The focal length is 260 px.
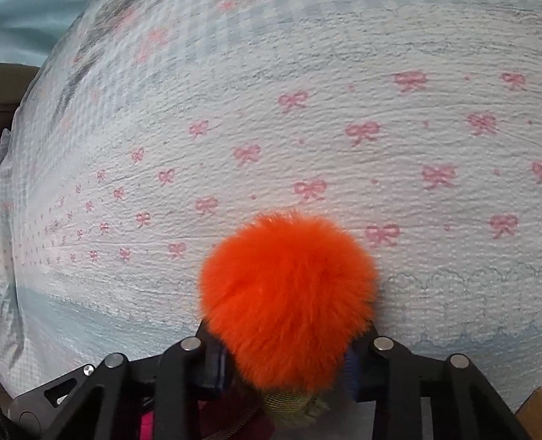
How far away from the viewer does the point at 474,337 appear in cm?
8.0

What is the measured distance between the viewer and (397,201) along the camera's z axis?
3.82 inches

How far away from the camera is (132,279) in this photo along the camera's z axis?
170 millimetres

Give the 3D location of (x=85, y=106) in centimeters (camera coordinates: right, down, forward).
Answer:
(-20.8, -12.7, 21.9)

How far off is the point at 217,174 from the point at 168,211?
4.2 centimetres

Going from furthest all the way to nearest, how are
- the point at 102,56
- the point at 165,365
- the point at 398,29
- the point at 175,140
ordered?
the point at 102,56 > the point at 175,140 > the point at 398,29 > the point at 165,365

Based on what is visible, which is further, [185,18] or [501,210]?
[185,18]

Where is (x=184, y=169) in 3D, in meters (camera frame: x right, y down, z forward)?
(-0.050, -0.030, 0.146)

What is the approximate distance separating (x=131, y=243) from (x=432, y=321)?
188mm

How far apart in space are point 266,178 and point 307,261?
0.173 feet

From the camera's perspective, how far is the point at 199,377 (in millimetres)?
69

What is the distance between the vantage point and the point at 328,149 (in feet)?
0.360

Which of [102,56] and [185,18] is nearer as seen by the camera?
[185,18]

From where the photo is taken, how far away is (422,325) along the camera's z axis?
0.091 metres

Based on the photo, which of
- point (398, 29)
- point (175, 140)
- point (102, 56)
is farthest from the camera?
point (102, 56)

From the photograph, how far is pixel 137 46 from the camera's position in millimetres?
180

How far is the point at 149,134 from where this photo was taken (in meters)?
0.162

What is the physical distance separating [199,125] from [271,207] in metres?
0.067

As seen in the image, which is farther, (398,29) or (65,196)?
(65,196)

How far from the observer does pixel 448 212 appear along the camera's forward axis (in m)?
0.088

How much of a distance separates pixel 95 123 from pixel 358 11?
0.240 metres

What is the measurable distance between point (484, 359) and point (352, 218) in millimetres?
95

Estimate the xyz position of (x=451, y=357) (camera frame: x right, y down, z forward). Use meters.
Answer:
(0.058, 0.045, 0.062)
